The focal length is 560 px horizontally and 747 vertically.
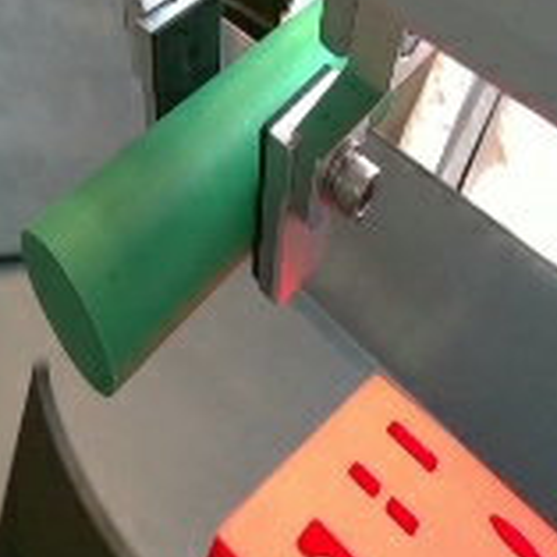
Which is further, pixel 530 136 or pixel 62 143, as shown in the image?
pixel 530 136

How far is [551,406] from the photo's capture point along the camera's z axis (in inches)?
20.26

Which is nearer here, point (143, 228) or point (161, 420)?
point (143, 228)

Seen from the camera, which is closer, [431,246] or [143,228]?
[143,228]

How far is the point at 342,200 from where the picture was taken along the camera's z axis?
117 mm

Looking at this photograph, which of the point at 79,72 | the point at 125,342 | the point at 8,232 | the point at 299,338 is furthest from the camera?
the point at 299,338

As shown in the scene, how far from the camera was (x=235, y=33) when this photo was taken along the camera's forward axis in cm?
66.9

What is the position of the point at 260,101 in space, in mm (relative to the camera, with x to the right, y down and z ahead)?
(-4, -29, 125)

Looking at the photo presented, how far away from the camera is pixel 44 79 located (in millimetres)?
440

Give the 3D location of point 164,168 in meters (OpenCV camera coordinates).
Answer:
(-0.023, -0.017, 0.112)

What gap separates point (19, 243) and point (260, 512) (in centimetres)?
25.1

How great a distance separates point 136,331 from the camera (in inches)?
4.18

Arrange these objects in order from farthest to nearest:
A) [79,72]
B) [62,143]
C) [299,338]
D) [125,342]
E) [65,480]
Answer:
[299,338] → [79,72] → [62,143] → [65,480] → [125,342]

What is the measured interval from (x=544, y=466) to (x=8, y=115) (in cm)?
50.3

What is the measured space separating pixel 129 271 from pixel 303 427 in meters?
0.34

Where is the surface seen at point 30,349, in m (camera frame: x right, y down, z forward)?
(-0.159, 0.034, 0.337)

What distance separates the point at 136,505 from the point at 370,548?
0.12 m

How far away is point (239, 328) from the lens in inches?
19.38

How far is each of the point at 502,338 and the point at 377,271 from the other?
4.93 inches

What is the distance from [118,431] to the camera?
32.6 cm

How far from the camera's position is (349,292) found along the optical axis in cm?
60.0

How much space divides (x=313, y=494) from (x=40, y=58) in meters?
0.34

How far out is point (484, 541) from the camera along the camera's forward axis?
34.2 centimetres
